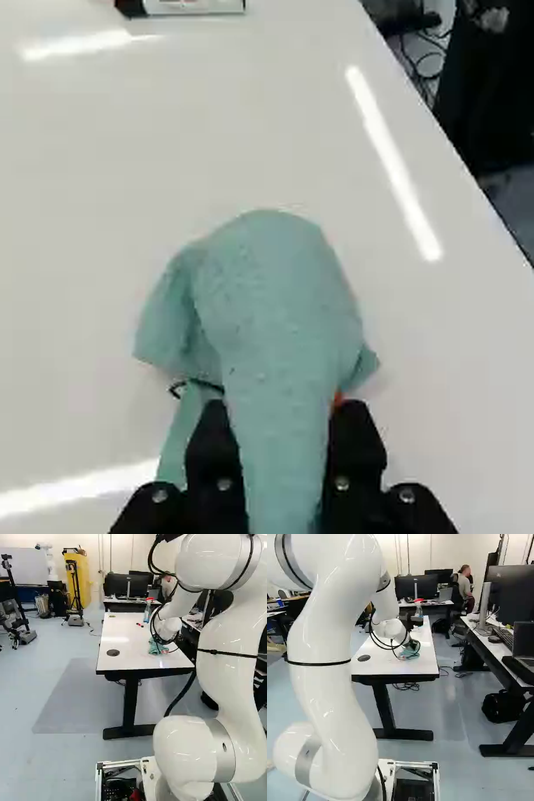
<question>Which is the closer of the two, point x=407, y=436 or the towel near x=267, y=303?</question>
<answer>The towel near x=267, y=303</answer>
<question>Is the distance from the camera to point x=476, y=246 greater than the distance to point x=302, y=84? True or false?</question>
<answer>False</answer>
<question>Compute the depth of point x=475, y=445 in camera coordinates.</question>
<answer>18.7 centimeters</answer>
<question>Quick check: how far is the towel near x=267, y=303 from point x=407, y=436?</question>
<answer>10.6 centimeters</answer>
